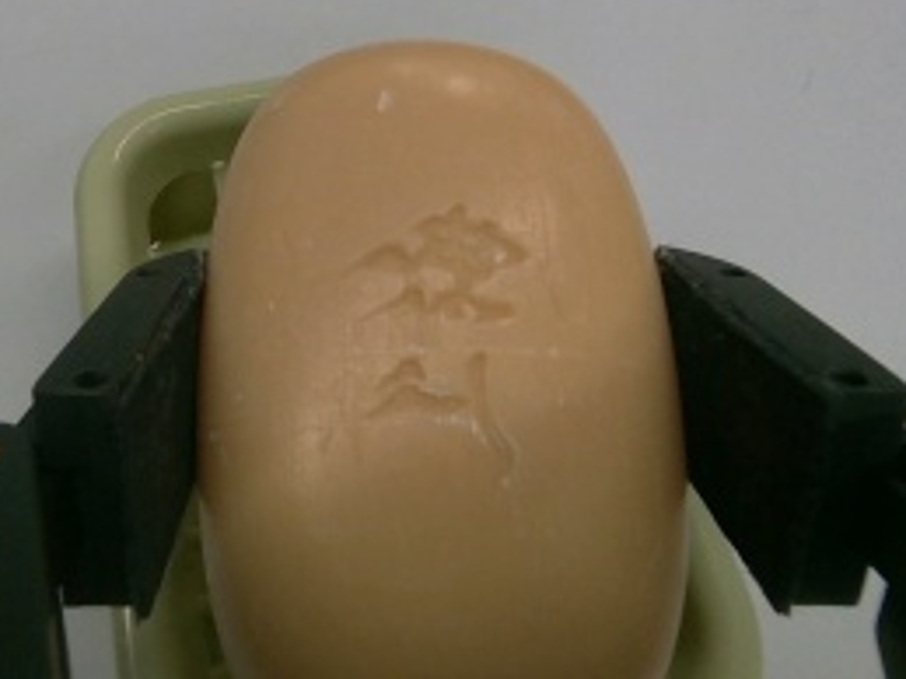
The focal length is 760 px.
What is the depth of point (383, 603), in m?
0.070
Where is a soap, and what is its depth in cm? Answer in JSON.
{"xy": [442, 523], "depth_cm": 7.2}
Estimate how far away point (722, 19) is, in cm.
19.4
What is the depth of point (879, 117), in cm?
18.1
